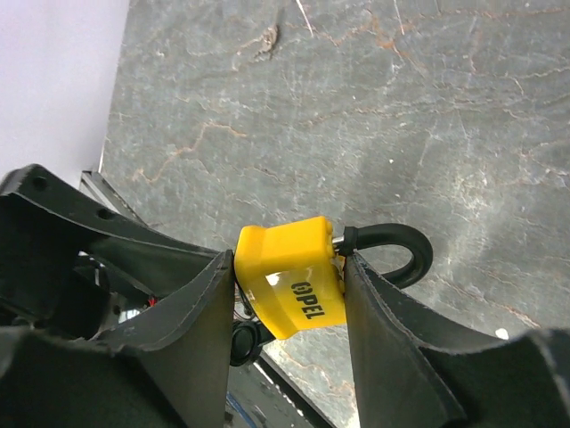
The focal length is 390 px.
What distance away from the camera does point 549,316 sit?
0.214 m

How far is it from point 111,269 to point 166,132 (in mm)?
331

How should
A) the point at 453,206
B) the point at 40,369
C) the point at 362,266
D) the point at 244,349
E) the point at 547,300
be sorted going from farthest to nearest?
the point at 453,206, the point at 547,300, the point at 244,349, the point at 362,266, the point at 40,369

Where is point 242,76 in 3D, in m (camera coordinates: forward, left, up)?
(0.402, 0.044, 0.143)

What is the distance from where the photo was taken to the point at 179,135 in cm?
48.7

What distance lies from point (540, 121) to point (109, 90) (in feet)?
2.199

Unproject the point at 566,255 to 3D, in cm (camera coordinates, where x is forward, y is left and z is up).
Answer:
(20.9, -15.7, -2.3)

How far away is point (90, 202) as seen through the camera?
202 millimetres

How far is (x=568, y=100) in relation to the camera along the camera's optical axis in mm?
208

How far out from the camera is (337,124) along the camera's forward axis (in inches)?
12.50

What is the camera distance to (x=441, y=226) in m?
0.258

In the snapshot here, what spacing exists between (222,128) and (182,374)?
37.7 cm

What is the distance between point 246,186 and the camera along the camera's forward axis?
398 millimetres

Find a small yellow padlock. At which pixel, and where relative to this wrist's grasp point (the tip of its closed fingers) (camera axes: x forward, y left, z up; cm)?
[293, 276], offset (-1.4, 0.0, -0.4)

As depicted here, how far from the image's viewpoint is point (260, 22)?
38.3 cm

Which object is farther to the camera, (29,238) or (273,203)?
(273,203)

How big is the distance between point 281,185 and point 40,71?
0.490 metres

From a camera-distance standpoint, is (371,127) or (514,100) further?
(371,127)
